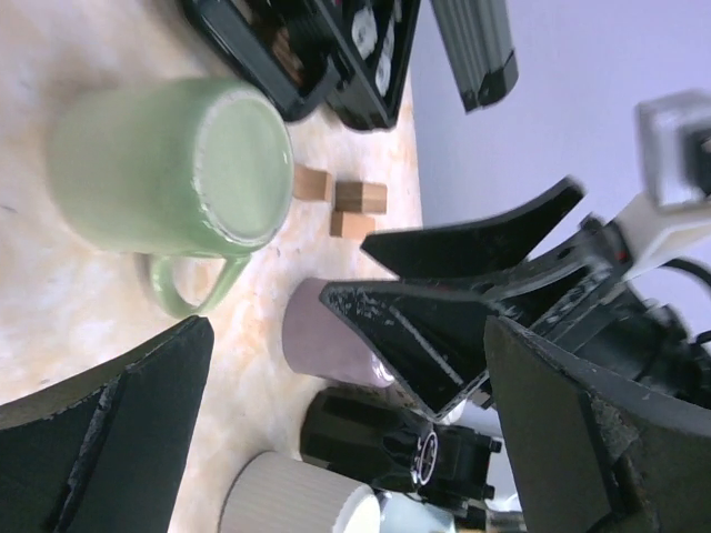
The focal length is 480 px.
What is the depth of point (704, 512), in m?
0.060
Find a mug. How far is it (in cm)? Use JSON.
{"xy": [170, 154], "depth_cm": 19.3}
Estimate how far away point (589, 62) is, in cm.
57.7
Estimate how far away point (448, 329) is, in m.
0.209
